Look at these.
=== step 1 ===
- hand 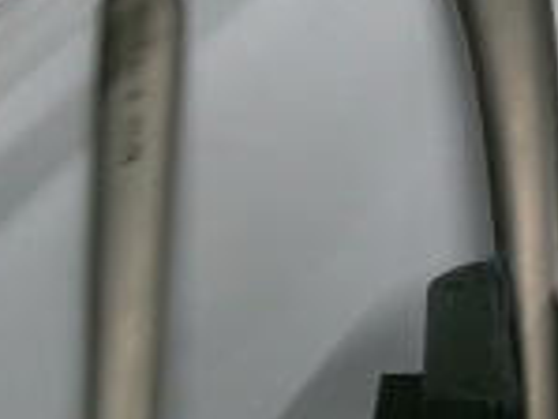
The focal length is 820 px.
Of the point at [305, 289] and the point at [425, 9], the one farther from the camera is the point at [425, 9].
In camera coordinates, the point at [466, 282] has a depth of 92 mm.
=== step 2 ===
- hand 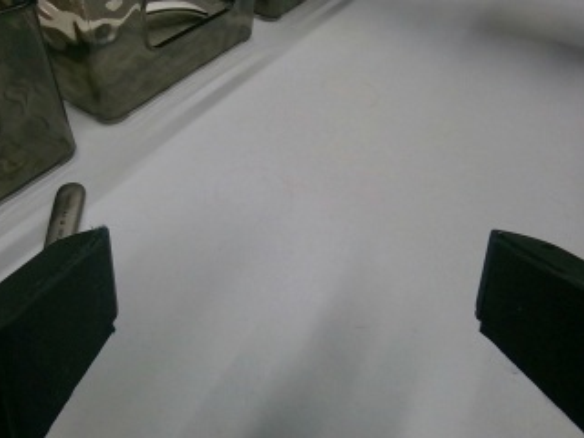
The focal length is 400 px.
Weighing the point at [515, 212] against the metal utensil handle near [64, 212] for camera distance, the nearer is the metal utensil handle near [64, 212].
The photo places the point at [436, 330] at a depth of 169 mm.
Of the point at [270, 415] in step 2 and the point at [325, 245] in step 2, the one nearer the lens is the point at [270, 415] in step 2.
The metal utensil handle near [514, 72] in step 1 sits 116 mm from the camera.
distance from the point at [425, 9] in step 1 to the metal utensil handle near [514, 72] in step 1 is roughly 29 mm
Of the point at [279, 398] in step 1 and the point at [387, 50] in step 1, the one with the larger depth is the point at [387, 50] in step 1.
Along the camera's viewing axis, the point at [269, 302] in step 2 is 165 mm out.
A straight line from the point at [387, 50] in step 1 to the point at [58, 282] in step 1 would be 62 mm long.
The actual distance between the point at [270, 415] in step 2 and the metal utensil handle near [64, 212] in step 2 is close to 124 mm.
